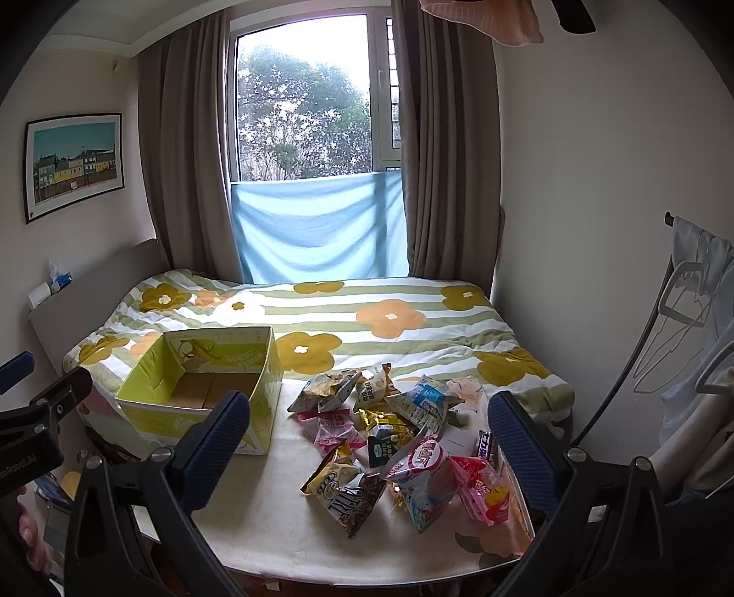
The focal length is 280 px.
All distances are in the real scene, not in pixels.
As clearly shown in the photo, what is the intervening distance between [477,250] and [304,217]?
105.0cm

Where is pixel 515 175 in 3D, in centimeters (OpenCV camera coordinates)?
(72.7, -68.5, 112.1)

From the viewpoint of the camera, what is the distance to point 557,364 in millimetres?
904

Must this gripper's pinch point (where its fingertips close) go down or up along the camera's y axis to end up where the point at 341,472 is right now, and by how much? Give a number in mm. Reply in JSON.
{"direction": "down", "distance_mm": 179}

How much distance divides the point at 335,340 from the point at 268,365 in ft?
1.945

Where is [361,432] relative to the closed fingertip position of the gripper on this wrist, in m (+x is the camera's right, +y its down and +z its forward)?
(-0.012, 0.172, 0.339)

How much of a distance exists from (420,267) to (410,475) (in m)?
1.400

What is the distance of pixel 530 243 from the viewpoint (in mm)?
1097

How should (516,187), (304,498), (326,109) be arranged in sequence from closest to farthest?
1. (304,498)
2. (516,187)
3. (326,109)

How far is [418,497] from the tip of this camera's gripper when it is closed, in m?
0.258

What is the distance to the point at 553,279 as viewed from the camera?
3.079 feet

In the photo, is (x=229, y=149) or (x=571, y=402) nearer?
(x=571, y=402)

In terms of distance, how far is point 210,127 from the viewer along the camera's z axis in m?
1.165

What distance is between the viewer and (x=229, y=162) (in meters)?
1.404

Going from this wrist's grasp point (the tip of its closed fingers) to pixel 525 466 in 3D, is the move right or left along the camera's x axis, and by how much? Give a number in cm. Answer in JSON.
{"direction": "right", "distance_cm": 5.4}

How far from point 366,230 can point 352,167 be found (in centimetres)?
40.3

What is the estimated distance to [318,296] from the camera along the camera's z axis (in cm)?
137.2

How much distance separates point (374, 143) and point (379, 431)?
61.45 inches

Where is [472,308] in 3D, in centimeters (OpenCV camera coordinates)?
(47.6, -2.7, 121.8)

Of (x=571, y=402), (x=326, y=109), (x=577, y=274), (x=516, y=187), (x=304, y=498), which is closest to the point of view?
(x=304, y=498)

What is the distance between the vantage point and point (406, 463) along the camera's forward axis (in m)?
0.314

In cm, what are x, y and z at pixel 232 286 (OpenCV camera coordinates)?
(-84.2, -17.8, 161.3)

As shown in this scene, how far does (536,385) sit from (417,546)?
58.7cm

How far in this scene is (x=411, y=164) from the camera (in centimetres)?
130.9

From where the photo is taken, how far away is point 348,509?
31.1 centimetres

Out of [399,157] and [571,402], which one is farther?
[399,157]
